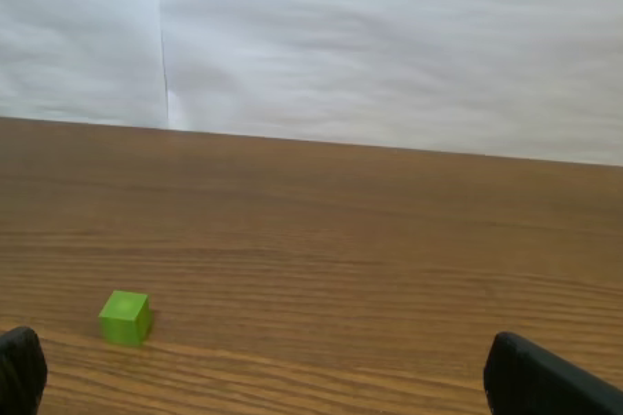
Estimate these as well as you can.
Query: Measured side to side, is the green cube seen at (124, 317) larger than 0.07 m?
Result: nope
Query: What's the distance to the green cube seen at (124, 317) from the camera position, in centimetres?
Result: 30.3 cm
